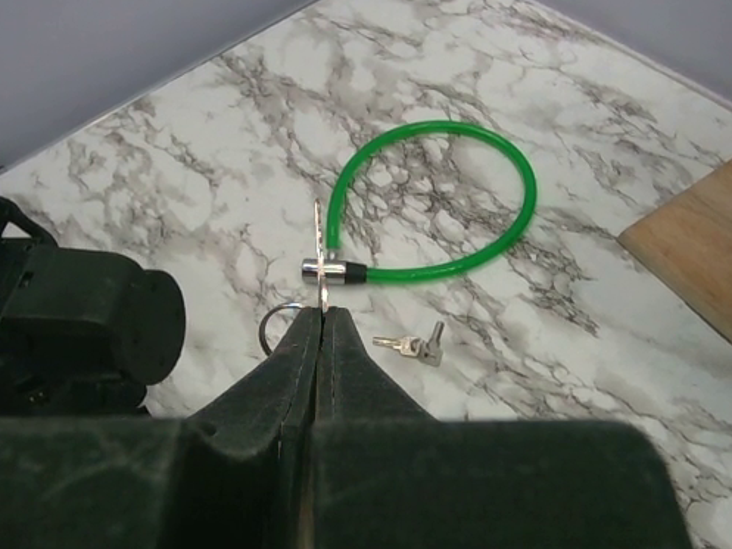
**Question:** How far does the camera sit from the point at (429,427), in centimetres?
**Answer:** Approximately 3.4 centimetres

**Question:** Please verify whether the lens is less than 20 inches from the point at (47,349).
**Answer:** Yes

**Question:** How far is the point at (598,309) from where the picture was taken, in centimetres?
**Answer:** Approximately 51.1 centimetres

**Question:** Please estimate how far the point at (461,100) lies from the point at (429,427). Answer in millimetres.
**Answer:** Approximately 660 millimetres

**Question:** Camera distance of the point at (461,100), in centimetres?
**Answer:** Approximately 65.2 centimetres

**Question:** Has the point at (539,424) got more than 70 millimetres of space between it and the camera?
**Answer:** No

